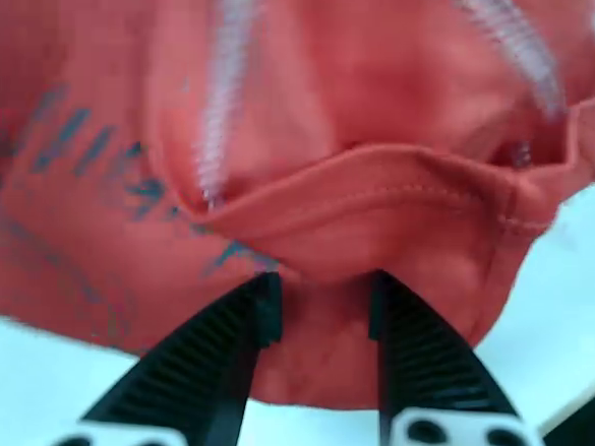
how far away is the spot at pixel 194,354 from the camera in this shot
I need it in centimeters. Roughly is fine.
10 cm
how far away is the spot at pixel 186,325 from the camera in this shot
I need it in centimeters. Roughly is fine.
10 cm
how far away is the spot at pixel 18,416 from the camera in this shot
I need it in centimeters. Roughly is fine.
21 cm
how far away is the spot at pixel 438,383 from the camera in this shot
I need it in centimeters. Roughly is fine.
9 cm
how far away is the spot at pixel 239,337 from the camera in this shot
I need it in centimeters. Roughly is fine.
10 cm
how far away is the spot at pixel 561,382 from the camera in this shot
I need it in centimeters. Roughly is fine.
20 cm
